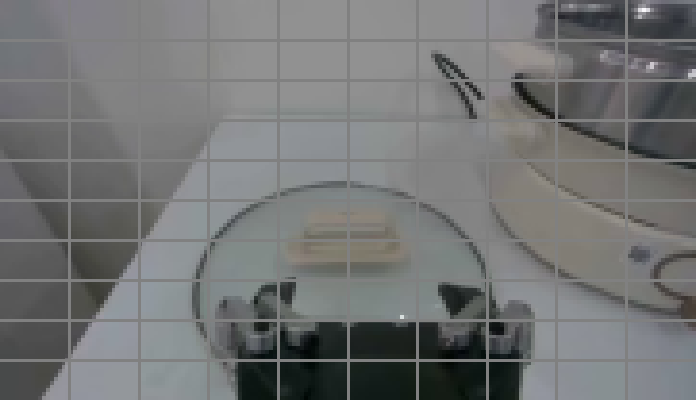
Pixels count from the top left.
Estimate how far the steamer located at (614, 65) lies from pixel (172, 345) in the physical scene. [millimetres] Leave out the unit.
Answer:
396
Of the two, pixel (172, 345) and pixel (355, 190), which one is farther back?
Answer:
pixel (355, 190)
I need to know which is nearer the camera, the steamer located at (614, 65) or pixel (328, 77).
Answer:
steamer located at (614, 65)
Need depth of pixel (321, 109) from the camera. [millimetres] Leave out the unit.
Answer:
625
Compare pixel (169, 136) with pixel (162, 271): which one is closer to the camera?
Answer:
pixel (162, 271)
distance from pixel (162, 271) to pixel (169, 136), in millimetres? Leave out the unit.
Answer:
381
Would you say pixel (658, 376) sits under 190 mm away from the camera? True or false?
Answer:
False.
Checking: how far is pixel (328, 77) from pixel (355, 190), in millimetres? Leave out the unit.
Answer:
244
